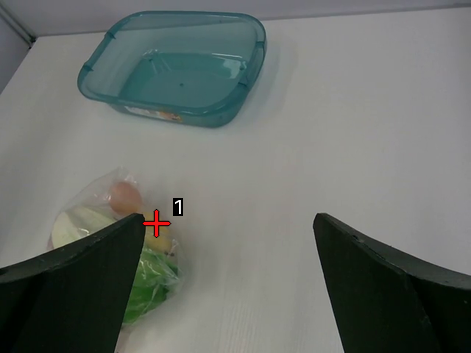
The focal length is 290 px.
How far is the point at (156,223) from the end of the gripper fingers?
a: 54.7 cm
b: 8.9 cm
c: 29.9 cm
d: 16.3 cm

c

